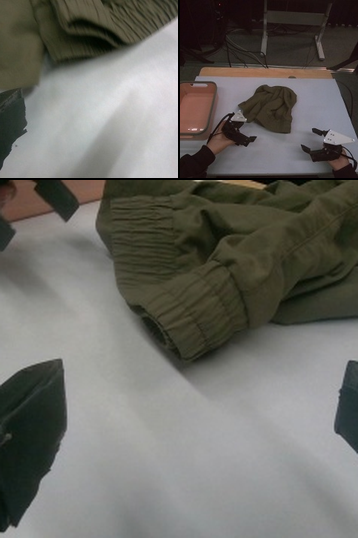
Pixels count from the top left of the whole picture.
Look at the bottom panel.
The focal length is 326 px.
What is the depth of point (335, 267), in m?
0.240
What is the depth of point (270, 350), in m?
0.234
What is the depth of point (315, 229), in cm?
22.1
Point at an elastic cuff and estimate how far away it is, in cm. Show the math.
Location: (191, 314)
Opposite edges: (174, 278), (210, 349)
Apparent span = sqrt((210 - 174)**2 + (349 - 278)**2) = 80 px
True span ~ 5.1 cm
Depth = focal length * true span / apparent span = 326 * 5.1 / 80 = 20.8 cm
